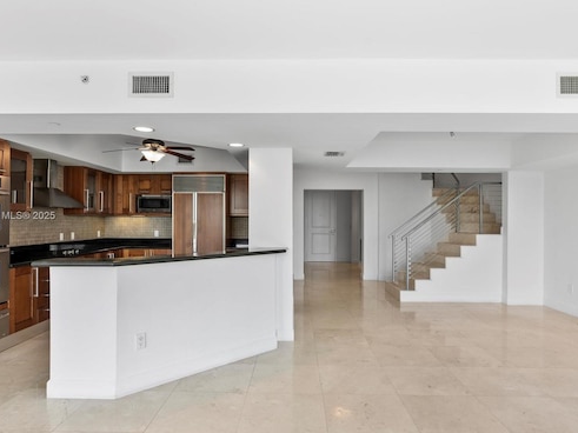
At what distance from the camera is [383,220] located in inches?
356

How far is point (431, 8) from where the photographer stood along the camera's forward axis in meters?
2.24

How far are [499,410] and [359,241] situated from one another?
8.32 meters

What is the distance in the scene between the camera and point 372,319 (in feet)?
18.1

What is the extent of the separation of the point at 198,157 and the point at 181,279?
12.8ft

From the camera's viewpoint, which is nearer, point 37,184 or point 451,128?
point 451,128

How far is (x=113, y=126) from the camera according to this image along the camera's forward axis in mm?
3409

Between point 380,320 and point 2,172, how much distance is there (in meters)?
4.90

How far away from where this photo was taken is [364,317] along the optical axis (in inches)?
222

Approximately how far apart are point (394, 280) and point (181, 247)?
432 centimetres

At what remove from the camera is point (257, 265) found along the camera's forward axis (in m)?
4.13

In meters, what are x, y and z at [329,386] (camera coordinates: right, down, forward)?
(0.33, 1.41, 3.25)

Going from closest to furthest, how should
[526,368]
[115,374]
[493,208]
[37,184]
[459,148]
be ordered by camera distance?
[115,374], [526,368], [37,184], [459,148], [493,208]

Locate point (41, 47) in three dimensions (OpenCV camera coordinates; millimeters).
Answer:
(-1740, -1189, 2714)

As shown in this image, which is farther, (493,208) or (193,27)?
(493,208)

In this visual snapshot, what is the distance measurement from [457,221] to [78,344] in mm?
6802

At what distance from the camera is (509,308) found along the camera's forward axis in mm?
6294

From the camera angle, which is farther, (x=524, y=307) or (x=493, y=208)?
(x=493, y=208)

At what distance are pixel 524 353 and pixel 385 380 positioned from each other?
1.78 m

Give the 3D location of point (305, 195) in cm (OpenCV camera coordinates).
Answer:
(51, -64, 1212)

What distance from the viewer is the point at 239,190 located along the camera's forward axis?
715 cm

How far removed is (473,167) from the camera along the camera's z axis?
6345mm

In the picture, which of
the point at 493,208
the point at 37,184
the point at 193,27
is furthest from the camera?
the point at 493,208
